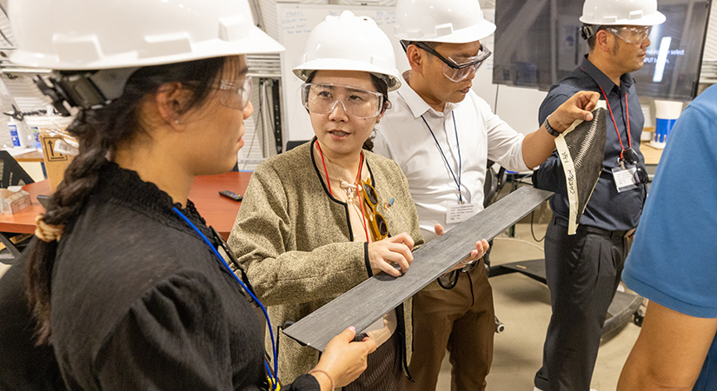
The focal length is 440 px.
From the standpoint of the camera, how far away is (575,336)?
224cm

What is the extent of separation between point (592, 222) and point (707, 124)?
1.67m

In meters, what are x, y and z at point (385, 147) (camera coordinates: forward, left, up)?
(1.82, -0.11, 0.20)

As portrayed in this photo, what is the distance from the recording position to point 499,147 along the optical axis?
6.88 feet

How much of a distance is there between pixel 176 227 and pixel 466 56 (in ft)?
4.69

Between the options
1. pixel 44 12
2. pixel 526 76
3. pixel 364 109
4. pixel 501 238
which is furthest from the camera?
pixel 501 238

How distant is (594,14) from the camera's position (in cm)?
222

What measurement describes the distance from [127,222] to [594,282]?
2.20 metres

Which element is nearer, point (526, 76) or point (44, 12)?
point (44, 12)

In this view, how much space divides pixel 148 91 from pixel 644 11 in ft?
7.92

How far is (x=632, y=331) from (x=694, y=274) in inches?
121

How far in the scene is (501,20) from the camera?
4.06 metres

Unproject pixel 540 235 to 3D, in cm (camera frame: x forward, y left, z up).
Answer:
(488, -202, -44)

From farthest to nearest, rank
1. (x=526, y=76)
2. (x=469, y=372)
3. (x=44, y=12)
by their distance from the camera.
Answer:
(x=526, y=76)
(x=469, y=372)
(x=44, y=12)

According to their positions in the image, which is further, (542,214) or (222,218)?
(542,214)

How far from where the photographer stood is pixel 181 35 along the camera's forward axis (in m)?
0.65

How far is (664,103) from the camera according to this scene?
14.0 ft

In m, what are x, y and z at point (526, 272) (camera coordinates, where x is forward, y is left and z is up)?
(3.71, -1.42, -0.65)

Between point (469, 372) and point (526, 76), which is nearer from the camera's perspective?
point (469, 372)

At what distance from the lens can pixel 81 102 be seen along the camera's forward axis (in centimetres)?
66

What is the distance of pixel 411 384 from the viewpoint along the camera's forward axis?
1.88m

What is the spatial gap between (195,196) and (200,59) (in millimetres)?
2457

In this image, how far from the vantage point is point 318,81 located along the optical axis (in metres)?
1.37
